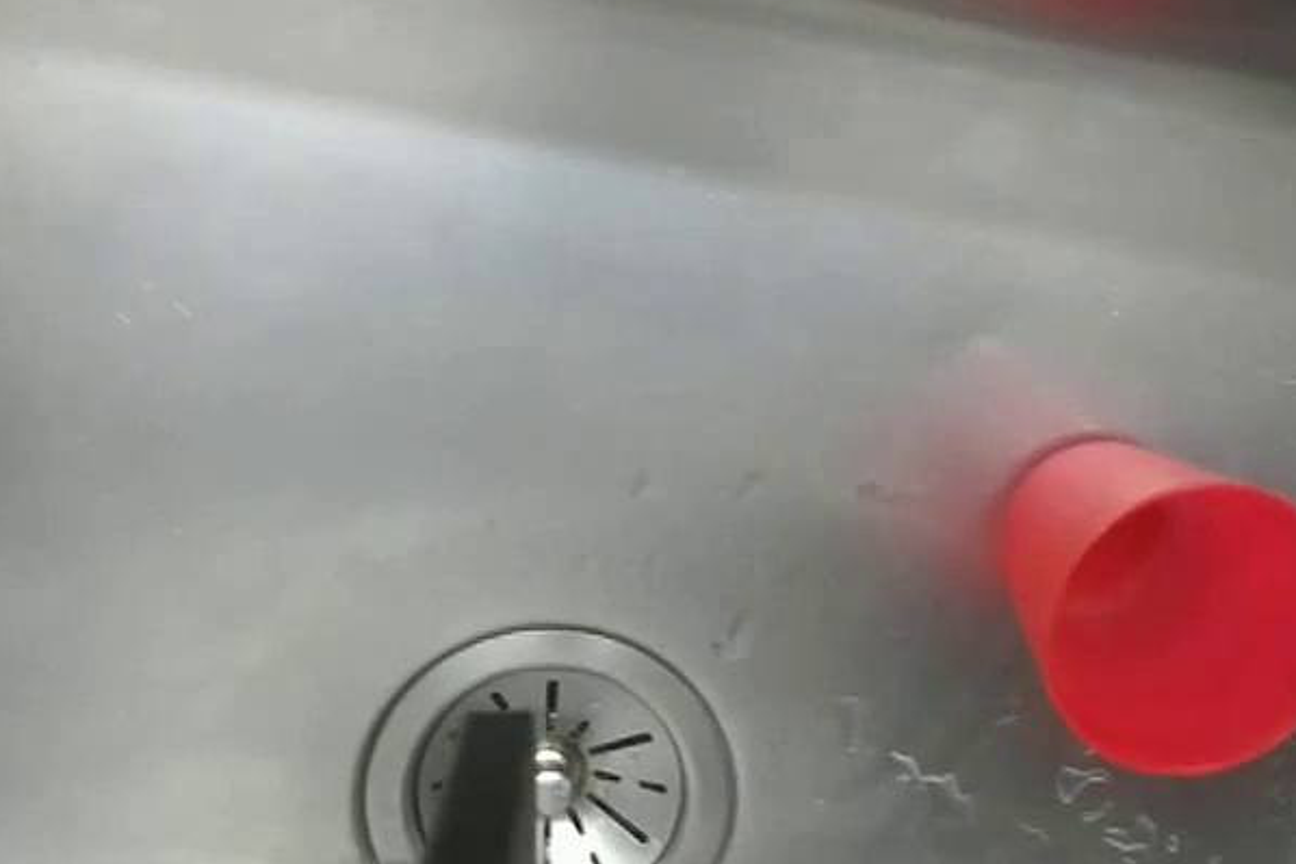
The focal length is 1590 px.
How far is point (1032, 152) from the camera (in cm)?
44.2
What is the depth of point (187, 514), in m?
0.463
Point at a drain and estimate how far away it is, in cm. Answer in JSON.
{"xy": [631, 791], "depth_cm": 50.4}
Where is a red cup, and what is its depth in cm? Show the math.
Pixel: (1171, 568)
Opposite edges: (1111, 761), (1210, 474)
Size in the image = √((1210 - 1111)² + (761 - 474)²) = 304 px
Physical size ≈ 8.1 cm
Distance from the camera = focal length · physical size / size in the image = 1590 · 8.1 / 304 = 42.4 cm
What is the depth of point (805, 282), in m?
0.453
